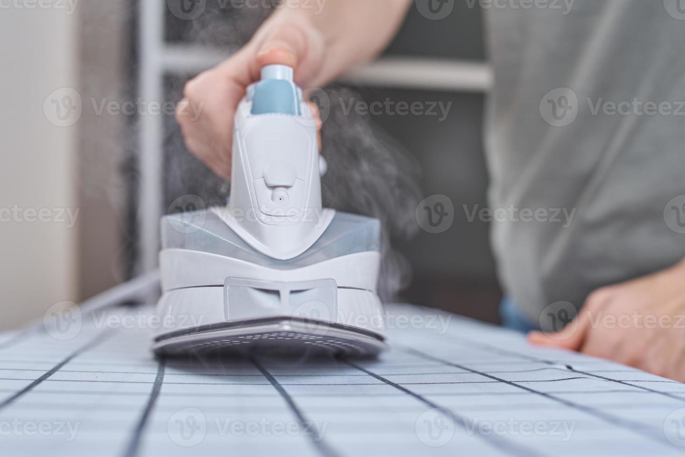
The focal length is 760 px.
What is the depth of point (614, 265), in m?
0.577
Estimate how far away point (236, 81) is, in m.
0.471
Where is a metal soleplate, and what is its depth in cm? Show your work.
Pixel: (273, 340)
Edges: (156, 340), (386, 344)
Size in the image = sqrt((386 - 156)^2 + (344 - 340)^2) = 230 px
Actual size ≈ 12.0 cm
Depth = focal length * actual size / size in the image = 760 * 12.0 / 230 = 39.7 cm
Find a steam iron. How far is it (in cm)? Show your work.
Pixel: (272, 247)
Edges: (268, 352), (280, 67)
Size in the image = sqrt((280 - 268)^2 + (352 - 67)^2) = 285 px
Actual size ≈ 15.0 cm
Depth = focal length * actual size / size in the image = 760 * 15.0 / 285 = 40.0 cm
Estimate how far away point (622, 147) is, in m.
0.565
